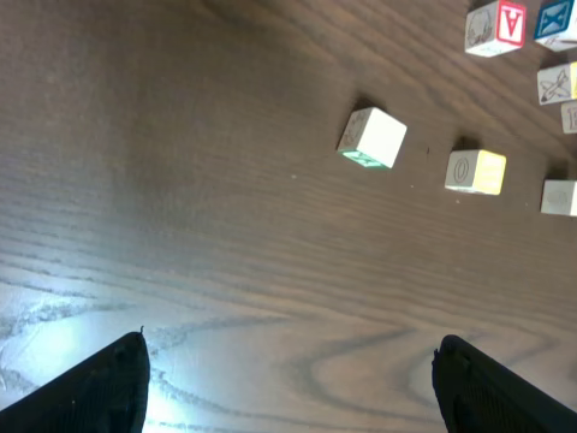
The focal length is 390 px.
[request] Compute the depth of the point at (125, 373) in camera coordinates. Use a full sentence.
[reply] The camera sees the point at (125, 373) at a depth of 84 millimeters.
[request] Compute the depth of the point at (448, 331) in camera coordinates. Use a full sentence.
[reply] The camera sees the point at (448, 331) at a depth of 338 millimeters.
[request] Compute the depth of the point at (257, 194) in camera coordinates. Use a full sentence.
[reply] The camera sees the point at (257, 194) at a depth of 259 millimeters.
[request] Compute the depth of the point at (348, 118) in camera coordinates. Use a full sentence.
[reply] The camera sees the point at (348, 118) at a depth of 278 millimeters.
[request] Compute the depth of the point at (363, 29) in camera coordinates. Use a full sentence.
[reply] The camera sees the point at (363, 29) at a depth of 275 millimeters.
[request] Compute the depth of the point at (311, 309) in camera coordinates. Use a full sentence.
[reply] The camera sees the point at (311, 309) at a depth of 284 millimeters.
